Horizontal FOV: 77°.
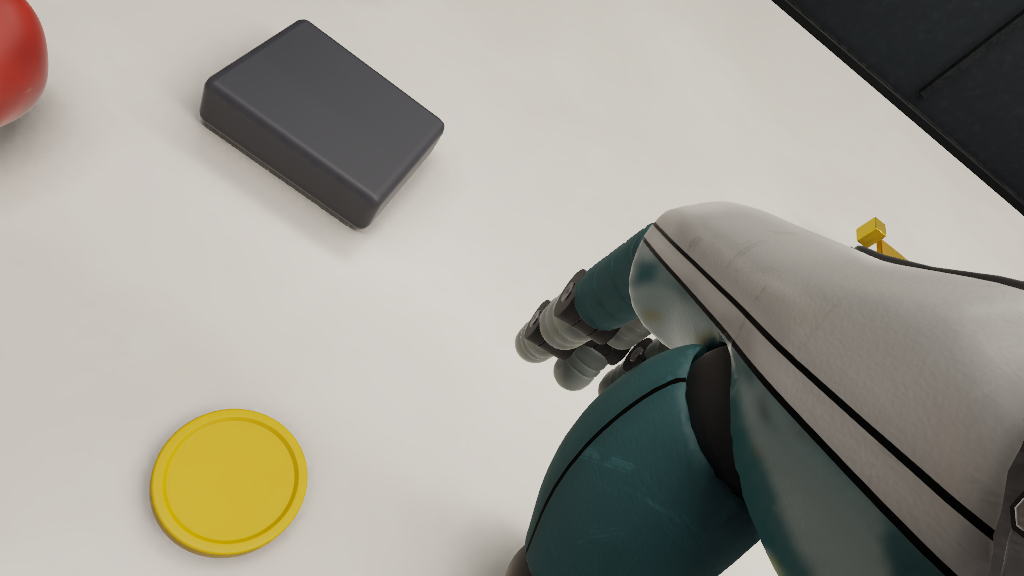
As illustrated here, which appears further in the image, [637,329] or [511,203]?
[511,203]

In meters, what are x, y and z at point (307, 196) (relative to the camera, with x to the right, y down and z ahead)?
(-0.147, -0.066, 0.465)

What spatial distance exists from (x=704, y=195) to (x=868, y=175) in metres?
0.454

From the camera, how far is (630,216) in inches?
25.58

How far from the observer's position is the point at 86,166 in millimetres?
395

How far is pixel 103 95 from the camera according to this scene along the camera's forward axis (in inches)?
16.74

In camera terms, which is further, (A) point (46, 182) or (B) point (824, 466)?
(A) point (46, 182)

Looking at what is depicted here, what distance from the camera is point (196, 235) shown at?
0.407m

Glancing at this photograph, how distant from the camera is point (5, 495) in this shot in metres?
0.295

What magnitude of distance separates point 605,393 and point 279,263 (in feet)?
1.211

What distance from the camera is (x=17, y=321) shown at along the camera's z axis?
13.14 inches

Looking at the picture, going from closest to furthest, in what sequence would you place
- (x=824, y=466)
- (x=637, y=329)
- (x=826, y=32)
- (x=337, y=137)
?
1. (x=824, y=466)
2. (x=637, y=329)
3. (x=337, y=137)
4. (x=826, y=32)

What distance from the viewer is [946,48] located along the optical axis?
388.6 cm

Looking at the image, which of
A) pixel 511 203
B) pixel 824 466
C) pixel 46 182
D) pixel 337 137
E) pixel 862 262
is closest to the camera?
pixel 824 466

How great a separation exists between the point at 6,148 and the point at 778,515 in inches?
18.00

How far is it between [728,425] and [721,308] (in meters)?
0.018

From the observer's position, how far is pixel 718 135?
83.9 cm

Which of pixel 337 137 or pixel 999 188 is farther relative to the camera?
pixel 999 188

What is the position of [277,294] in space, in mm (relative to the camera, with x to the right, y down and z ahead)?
(-150, 4, 414)

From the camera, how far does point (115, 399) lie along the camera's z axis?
0.338 m

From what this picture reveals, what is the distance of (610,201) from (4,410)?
50.0 cm

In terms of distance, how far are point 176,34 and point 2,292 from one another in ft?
0.787

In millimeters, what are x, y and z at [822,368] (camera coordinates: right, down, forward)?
(33, 9, 69)
